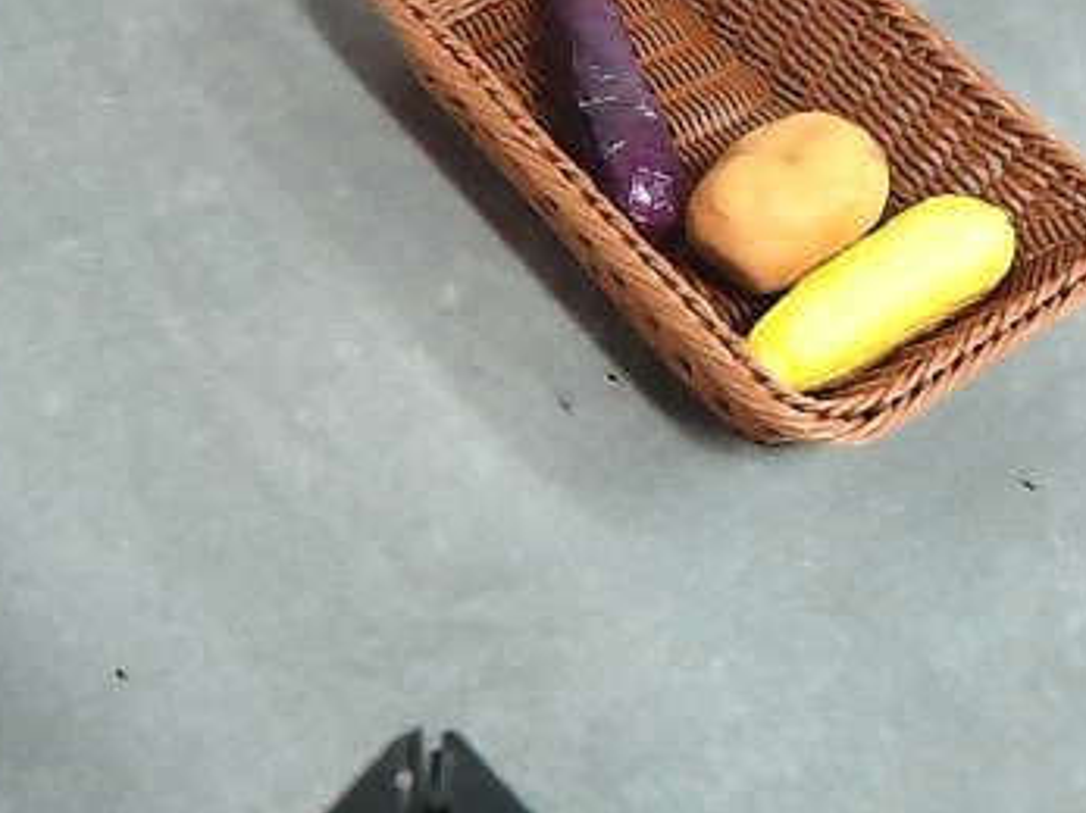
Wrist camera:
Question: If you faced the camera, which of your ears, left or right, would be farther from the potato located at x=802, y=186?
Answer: Right.

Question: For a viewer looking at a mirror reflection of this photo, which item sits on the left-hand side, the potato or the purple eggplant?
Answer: The potato.

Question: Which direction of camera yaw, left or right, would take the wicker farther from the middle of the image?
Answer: Left.

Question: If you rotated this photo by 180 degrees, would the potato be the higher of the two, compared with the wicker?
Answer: Yes.

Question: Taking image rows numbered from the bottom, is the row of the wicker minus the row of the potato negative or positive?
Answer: Positive.

